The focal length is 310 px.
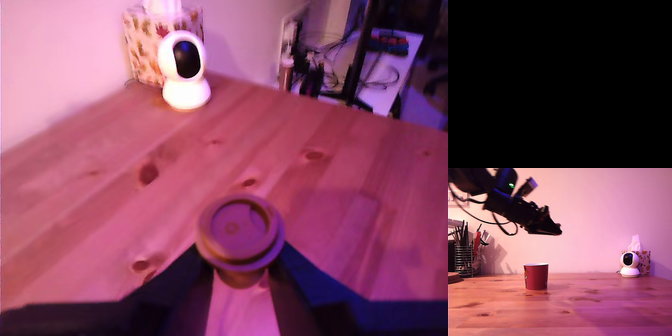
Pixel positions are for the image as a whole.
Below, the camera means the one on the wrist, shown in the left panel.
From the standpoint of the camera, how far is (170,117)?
53.1 cm

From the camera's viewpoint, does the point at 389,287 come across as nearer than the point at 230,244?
No

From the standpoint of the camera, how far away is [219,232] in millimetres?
100

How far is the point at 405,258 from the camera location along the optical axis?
0.321 m

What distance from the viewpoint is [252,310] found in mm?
284

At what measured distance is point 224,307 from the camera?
28.7 centimetres

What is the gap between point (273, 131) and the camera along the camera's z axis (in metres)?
0.493

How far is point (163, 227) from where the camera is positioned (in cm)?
35.6

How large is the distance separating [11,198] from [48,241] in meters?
0.098

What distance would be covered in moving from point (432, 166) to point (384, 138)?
0.075 metres

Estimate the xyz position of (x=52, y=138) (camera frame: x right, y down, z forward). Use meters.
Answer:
(-0.267, -0.049, 0.490)

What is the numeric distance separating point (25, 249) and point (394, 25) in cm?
240.5

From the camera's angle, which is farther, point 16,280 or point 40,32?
point 40,32

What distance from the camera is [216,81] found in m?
0.627

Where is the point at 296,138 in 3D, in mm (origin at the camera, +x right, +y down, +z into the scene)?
(106, -48, 477)

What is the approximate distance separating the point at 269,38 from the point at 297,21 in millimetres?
220

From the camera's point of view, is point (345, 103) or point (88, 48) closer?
point (88, 48)

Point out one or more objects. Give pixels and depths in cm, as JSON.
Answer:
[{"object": "table", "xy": [106, 182], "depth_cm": 41.4}, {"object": "patterned tissue box", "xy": [150, 42], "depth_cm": 56.6}, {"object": "brown coffee capsule", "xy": [239, 235], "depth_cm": 9.8}]
